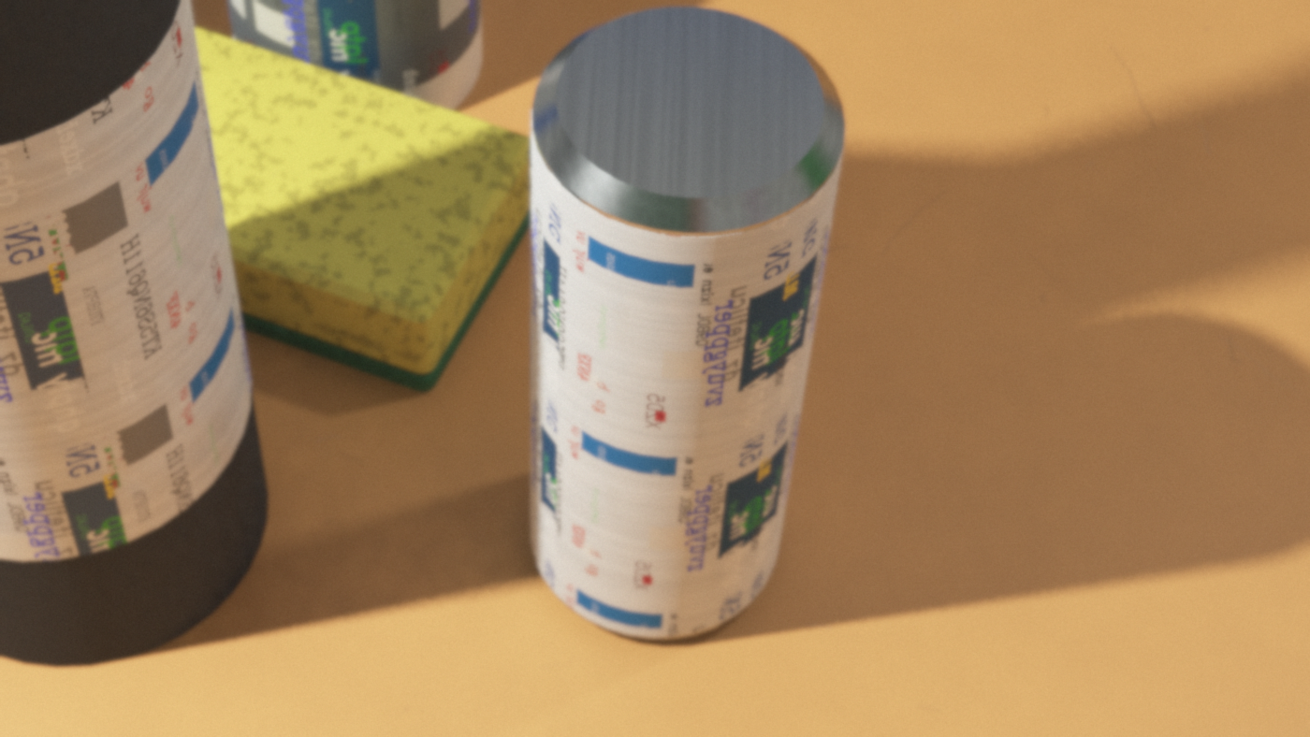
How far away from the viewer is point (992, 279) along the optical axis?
52.6cm

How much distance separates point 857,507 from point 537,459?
8.4cm

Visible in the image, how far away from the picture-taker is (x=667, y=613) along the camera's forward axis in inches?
17.64

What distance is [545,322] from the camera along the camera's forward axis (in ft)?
1.303

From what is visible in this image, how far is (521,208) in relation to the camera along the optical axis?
51.6cm

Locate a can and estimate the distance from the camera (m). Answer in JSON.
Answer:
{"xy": [673, 310], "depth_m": 0.372}

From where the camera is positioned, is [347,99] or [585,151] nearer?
[585,151]

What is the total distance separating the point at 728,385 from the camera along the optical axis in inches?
15.40

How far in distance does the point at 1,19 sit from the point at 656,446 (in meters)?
0.143

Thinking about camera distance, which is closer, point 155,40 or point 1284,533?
point 155,40

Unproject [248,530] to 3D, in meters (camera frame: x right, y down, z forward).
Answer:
(-0.084, 0.034, 0.459)

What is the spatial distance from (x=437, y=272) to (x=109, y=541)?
10.0cm

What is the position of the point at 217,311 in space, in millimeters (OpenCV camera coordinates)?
(-80, -10, 407)

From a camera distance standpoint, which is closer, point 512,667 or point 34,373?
point 34,373

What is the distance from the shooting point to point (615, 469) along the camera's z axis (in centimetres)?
41.2

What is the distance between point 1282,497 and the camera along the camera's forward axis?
0.491m

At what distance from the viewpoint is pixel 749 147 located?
1.193ft

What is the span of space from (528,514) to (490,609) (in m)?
0.025
